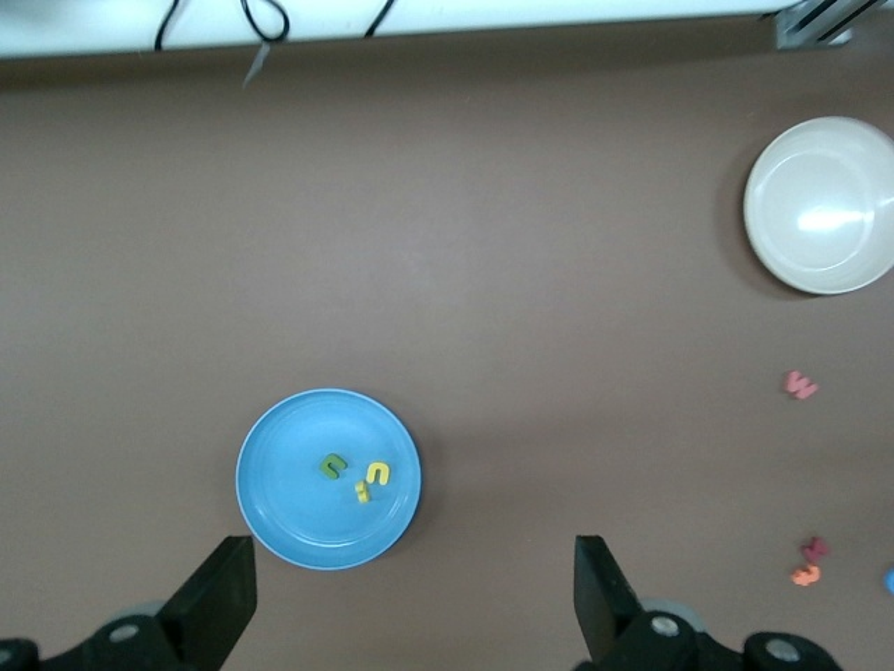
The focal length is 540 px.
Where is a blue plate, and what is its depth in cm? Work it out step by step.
Pixel: (309, 517)
Opposite edges: (236, 479), (421, 479)
Span in pixels = 421 - 236 = 185 px
True span ~ 19.9 cm
Distance = focal length * true span / span in pixels = 540 * 19.9 / 185 = 58.1 cm
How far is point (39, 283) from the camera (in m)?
0.59
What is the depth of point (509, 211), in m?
0.61
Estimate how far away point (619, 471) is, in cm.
62.4
